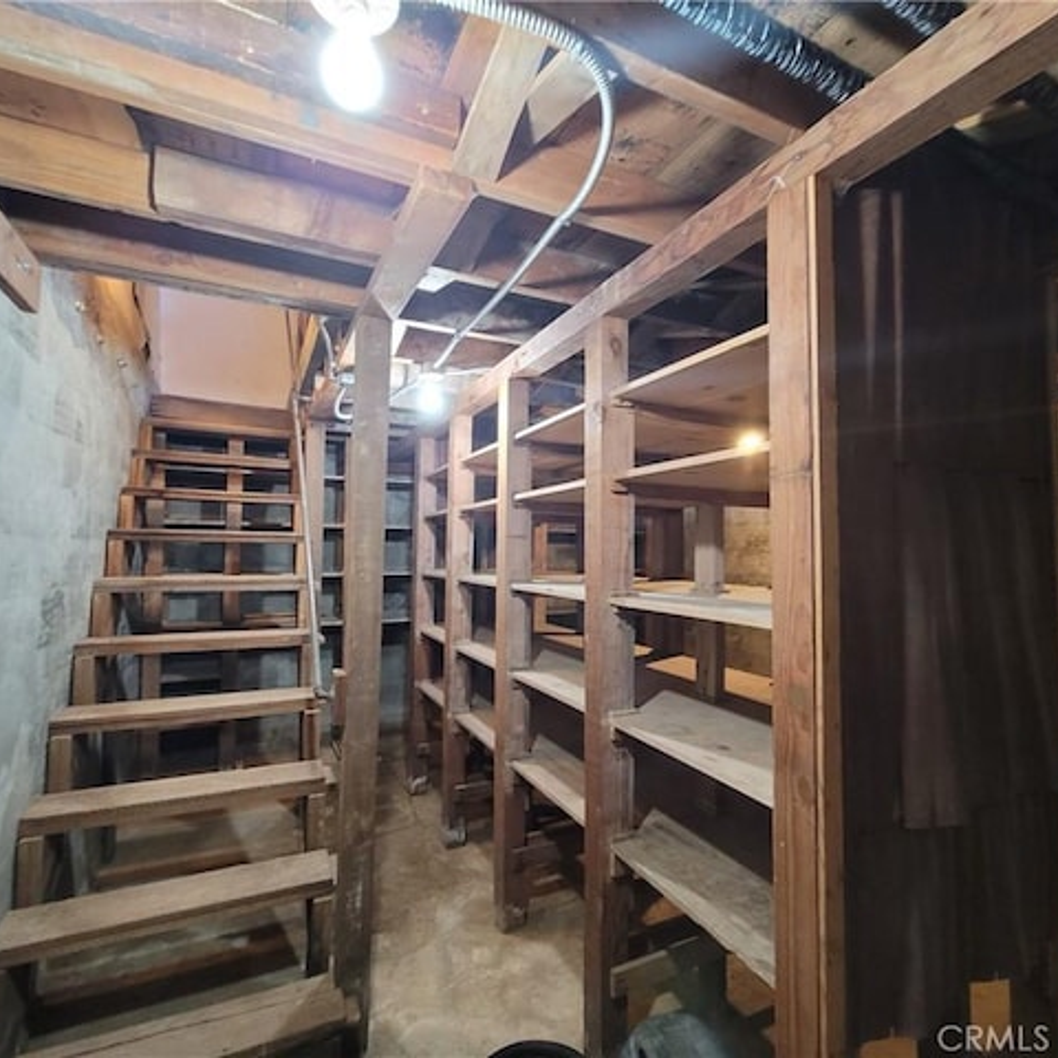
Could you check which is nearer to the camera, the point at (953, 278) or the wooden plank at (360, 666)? point at (953, 278)
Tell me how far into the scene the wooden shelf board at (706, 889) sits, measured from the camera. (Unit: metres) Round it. 1.4
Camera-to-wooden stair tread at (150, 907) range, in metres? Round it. 1.6
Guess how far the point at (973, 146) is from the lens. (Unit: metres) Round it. 1.2
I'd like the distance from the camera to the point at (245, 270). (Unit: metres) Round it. 1.8
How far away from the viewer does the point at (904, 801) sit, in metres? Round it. 1.1
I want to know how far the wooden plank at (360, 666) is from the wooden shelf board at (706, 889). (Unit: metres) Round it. 1.0
